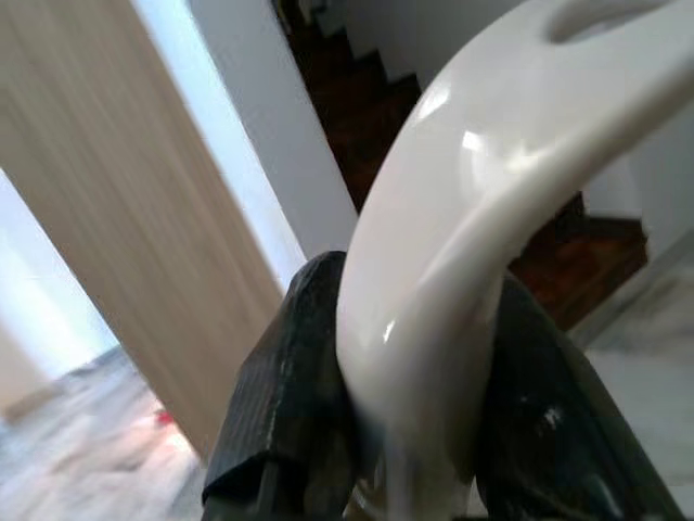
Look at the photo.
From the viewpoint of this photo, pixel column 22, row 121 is 38.6 inches away.
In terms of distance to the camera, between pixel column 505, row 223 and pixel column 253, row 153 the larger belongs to pixel column 253, row 153.
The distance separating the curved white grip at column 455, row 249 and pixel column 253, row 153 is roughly 31.1 inches.
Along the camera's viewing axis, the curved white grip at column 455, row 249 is 3.2 inches out.
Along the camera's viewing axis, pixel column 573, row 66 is 2.9 inches out.
